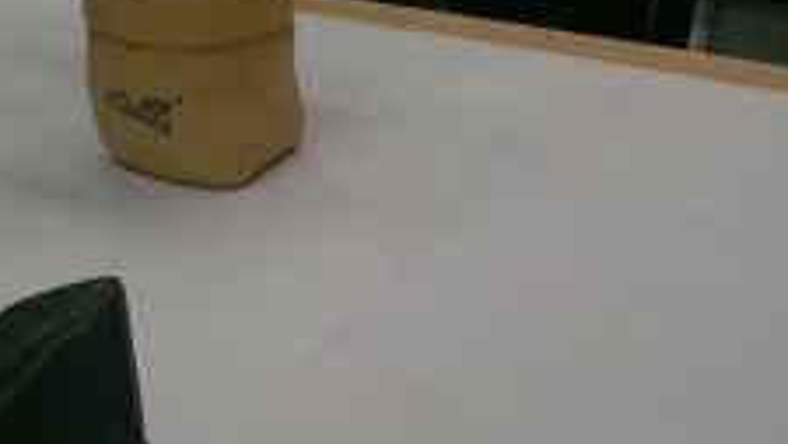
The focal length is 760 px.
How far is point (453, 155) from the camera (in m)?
0.327
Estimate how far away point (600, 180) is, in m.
0.310
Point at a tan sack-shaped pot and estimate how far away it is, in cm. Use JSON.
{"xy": [194, 82], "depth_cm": 27.5}
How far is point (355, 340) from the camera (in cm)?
22.9
